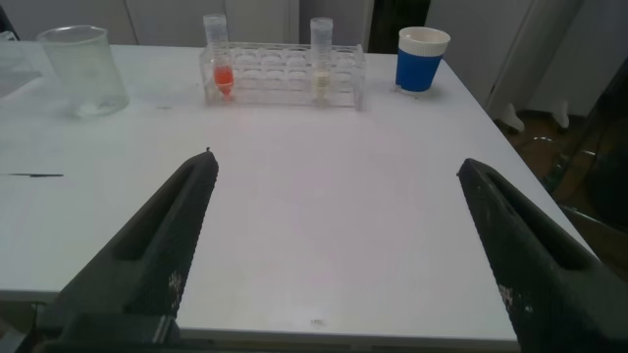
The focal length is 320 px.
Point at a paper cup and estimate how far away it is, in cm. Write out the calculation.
Pixel: (424, 40)
Edges: (420, 91), (425, 28)
Apparent size = √((425 - 420)² + (91 - 28)²) = 63 px
Physical size ≈ 10.0 cm
Distance from the camera = focal length × physical size / apparent size = 320 × 10.0 / 63 = 50.8 cm
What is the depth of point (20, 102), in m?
0.481
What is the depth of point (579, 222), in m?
1.192
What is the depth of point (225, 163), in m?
0.382
